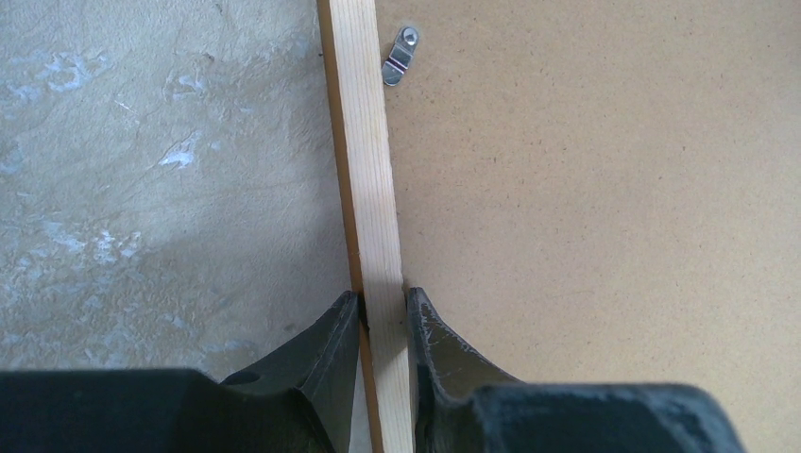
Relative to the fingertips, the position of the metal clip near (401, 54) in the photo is higher.
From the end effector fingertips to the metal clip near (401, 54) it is 89mm.
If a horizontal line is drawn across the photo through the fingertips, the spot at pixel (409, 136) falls above it.
